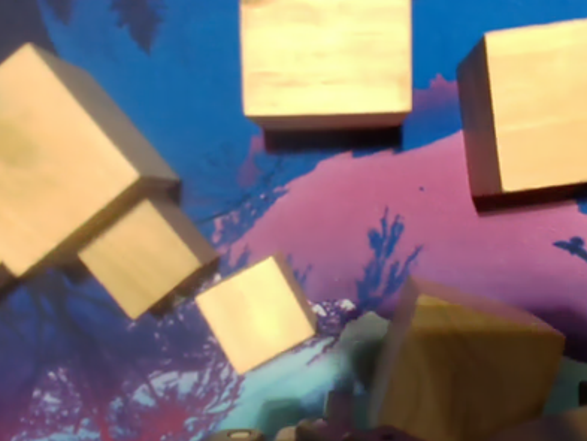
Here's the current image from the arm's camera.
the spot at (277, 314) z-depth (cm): 22.2
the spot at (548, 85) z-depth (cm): 19.9
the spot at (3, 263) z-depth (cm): 23.0
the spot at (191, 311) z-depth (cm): 25.4
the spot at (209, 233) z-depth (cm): 25.3
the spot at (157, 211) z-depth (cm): 22.4
